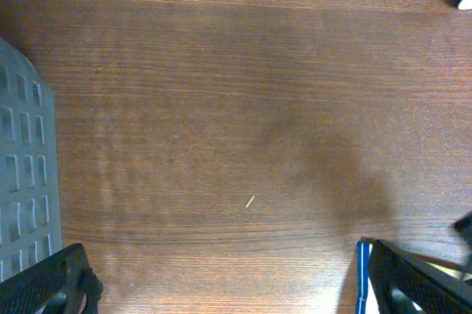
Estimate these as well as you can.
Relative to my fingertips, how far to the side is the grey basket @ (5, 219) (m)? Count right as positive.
-0.174
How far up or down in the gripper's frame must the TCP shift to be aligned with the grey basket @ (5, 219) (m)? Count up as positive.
-0.066
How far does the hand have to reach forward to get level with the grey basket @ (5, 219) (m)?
0.102
